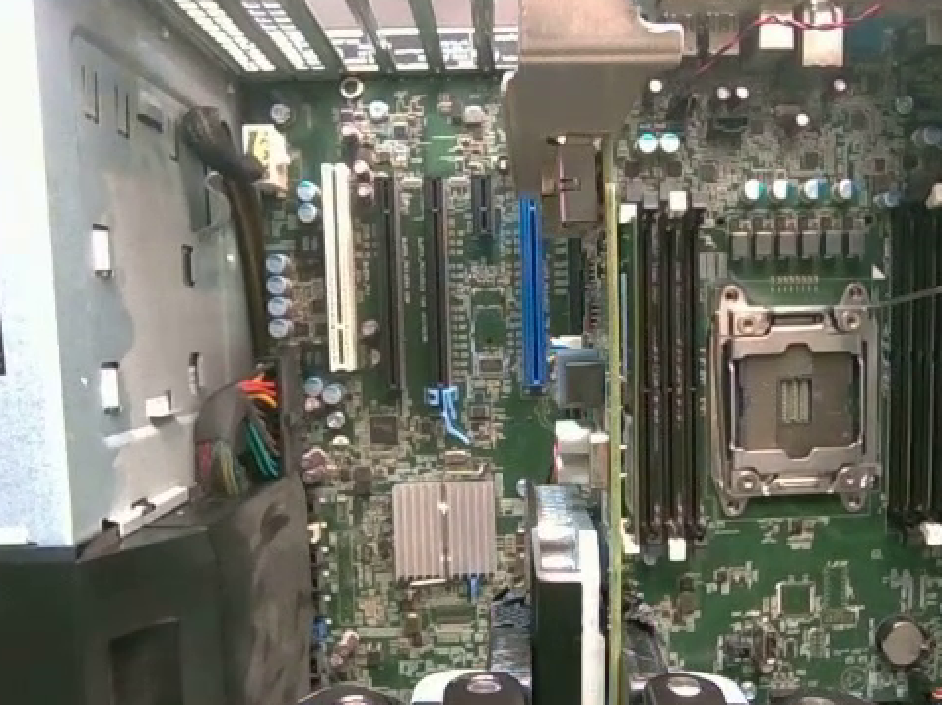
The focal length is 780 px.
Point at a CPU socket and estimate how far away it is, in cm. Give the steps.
Position in the image: (795, 371)
Opposite edges: (793, 308), (793, 495)
Size in pixels = 495 − 308 = 187 px
Physical size ≈ 8.3 cm
Depth = focal length × physical size / size in pixels = 780 × 8.3 / 187 = 34.6 cm
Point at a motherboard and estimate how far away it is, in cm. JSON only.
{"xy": [803, 448], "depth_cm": 34.6}
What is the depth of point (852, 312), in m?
0.341
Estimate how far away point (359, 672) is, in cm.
35.1
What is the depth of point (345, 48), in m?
0.297
